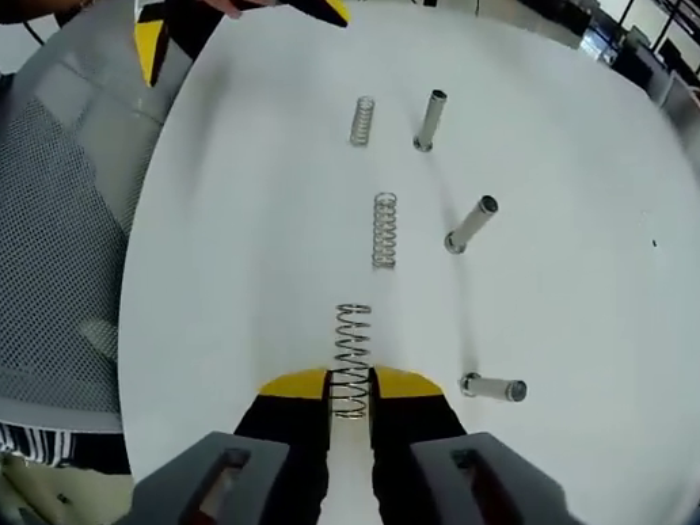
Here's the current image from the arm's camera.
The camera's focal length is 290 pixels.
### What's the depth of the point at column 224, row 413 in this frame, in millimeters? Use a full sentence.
In camera coordinates, the point at column 224, row 413 has a depth of 154 millimeters.

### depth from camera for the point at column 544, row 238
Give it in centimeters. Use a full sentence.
The point at column 544, row 238 is at a depth of 20.5 centimeters.

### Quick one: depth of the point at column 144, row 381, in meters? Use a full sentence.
In camera coordinates, the point at column 144, row 381 has a depth of 0.155 meters.

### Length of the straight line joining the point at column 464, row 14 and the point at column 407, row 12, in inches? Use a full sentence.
Measured point to point, the point at column 464, row 14 and the point at column 407, row 12 are 5.5 inches apart.

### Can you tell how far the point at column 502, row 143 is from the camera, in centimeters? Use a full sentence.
In camera coordinates, the point at column 502, row 143 has a depth of 23.8 centimeters.

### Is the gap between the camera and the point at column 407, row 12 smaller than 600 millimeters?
Yes.

